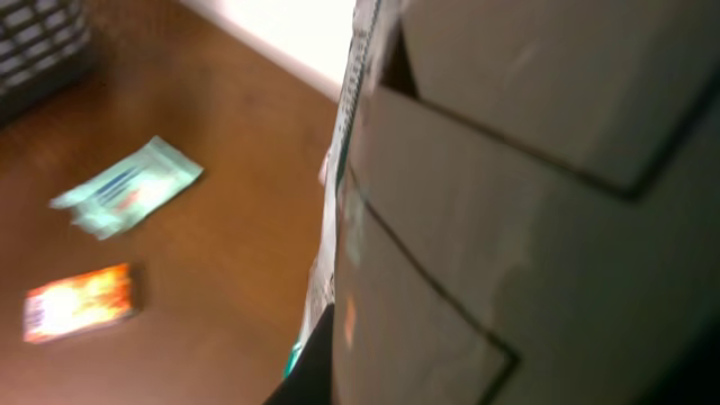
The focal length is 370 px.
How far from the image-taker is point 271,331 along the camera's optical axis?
0.413 m

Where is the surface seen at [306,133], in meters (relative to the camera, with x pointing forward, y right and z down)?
(0.553, -0.076, -0.102)

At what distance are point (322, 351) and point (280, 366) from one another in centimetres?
36.8

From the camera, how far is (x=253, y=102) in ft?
1.844

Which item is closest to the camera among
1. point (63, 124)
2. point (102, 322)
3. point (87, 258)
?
point (102, 322)

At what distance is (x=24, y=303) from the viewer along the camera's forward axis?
14.98 inches

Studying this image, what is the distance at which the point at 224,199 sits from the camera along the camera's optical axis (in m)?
0.477

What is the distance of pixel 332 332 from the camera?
0.259 ft

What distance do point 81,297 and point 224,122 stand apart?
285 mm

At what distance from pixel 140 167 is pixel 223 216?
0.114 meters

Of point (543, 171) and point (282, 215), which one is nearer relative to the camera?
point (543, 171)

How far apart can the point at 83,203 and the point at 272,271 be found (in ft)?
0.740

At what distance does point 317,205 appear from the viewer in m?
0.499

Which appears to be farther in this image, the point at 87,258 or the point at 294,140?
the point at 294,140

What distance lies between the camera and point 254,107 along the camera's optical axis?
0.557 metres

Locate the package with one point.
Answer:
(507, 225)

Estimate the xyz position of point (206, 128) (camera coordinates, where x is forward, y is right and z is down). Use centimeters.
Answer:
(52.4, -21.6, -10.4)

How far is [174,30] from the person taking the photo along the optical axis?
601mm
